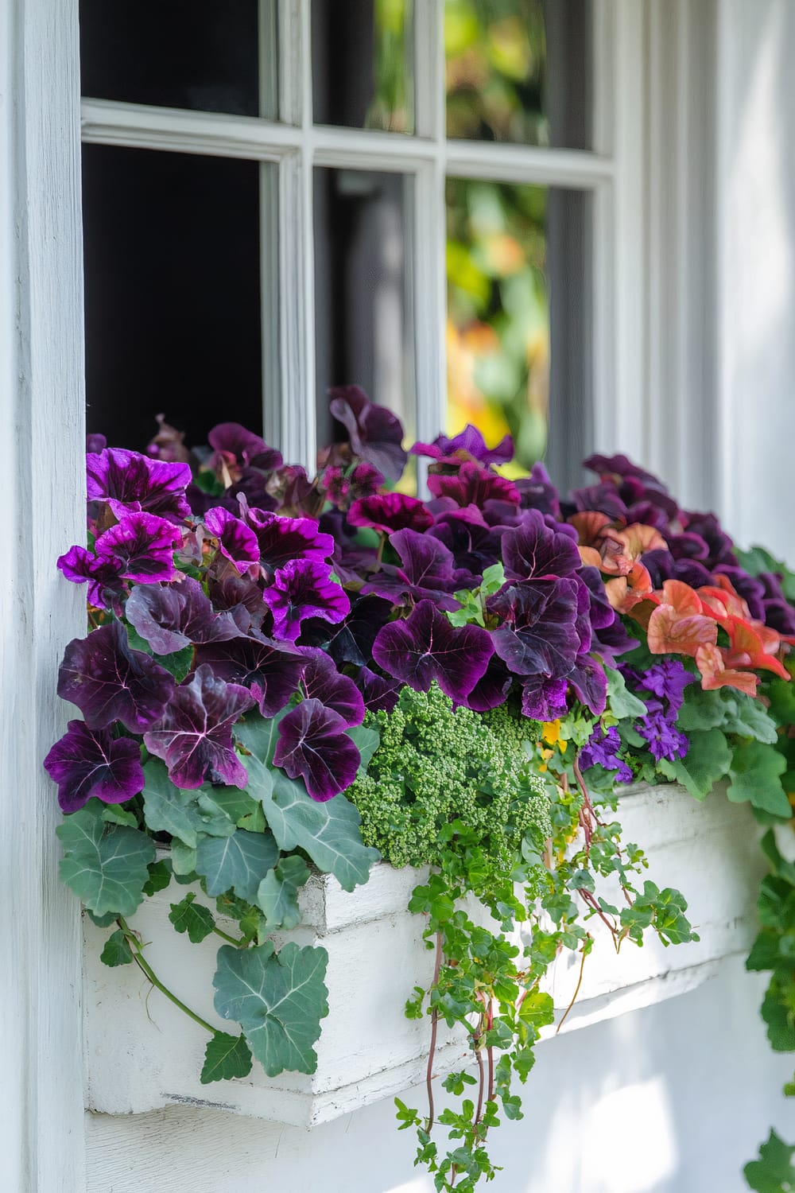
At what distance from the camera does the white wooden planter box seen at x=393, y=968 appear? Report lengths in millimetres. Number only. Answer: 1460
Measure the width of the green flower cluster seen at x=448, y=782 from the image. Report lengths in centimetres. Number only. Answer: 16.2
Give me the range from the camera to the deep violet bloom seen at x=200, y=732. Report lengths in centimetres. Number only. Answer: 134.9
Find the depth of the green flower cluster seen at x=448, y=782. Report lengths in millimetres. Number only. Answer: 1451
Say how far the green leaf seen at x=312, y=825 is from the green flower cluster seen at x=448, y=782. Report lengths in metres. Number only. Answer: 0.133
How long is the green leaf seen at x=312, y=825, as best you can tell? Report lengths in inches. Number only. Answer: 5.5
